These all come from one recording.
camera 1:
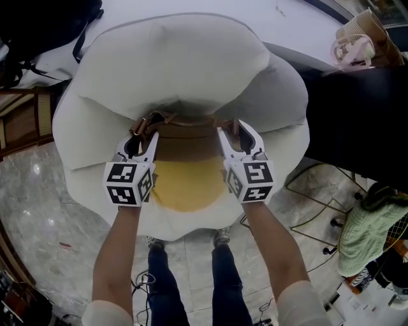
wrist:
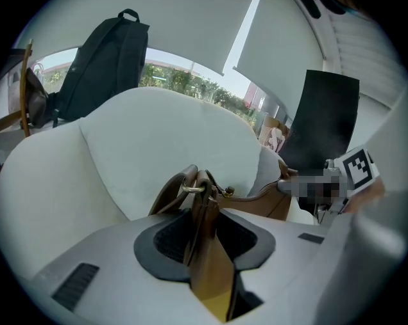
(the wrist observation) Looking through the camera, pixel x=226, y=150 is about 22 cm away.
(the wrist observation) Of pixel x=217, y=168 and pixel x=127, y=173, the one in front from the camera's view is pixel x=127, y=173.
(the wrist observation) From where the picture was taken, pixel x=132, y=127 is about 12 cm away.
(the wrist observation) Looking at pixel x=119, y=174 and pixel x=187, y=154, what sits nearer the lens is pixel x=119, y=174.
